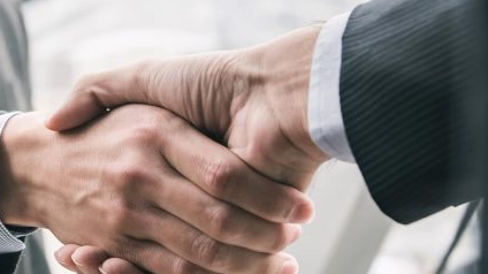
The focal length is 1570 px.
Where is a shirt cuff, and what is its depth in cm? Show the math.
Location: (328, 91)
Edges: (329, 20), (330, 157)
Apparent size = √((330 − 329)² + (157 − 20)²) = 137 px
True size ≈ 7.7 cm
Distance from the camera = focal length × true size ÷ apparent size = 1570 × 7.7 ÷ 137 = 88.2 cm
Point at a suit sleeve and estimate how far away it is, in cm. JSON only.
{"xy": [414, 91], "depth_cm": 80.3}
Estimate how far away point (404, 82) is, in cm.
80.8
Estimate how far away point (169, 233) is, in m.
1.001
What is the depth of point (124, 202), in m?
1.001
